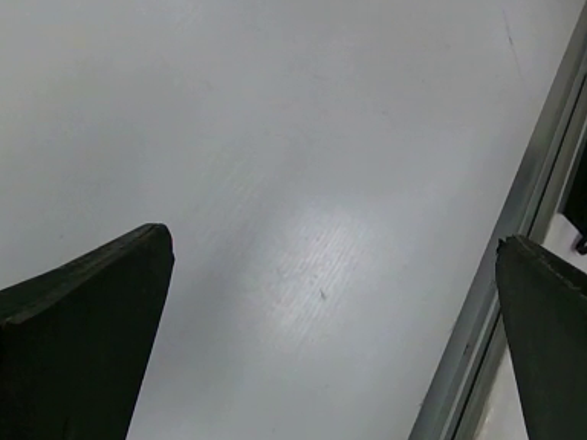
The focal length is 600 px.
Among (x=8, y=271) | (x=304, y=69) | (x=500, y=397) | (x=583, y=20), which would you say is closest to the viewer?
(x=8, y=271)

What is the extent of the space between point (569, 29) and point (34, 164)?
52.3 centimetres

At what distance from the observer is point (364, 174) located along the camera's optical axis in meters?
0.427

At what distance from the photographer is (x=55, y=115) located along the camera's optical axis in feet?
1.090

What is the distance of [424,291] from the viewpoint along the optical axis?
0.439m

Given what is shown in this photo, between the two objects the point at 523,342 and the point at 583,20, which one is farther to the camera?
the point at 583,20

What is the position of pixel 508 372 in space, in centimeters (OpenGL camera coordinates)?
(16.6, -11.8, -45.8)

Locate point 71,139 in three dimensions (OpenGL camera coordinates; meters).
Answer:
(-0.119, 0.044, -0.334)

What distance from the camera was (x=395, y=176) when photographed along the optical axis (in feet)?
1.447

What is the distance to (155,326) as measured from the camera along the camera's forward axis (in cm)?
14.8

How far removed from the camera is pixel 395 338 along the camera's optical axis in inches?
16.53

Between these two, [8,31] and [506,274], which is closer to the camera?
[506,274]

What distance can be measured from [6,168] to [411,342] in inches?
10.94

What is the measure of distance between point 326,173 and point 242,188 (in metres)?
0.064

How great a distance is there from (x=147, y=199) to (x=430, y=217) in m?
0.213

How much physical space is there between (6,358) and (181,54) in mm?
311

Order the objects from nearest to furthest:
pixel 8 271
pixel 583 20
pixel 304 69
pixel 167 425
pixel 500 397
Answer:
pixel 8 271 < pixel 167 425 < pixel 304 69 < pixel 500 397 < pixel 583 20

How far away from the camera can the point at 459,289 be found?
0.456 m

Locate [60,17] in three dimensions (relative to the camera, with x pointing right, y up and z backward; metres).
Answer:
(-0.129, 0.113, -0.340)

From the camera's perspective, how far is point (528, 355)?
119 millimetres

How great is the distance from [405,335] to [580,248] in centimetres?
21.1

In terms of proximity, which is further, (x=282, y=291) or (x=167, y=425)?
(x=282, y=291)

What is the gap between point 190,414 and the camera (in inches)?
13.59
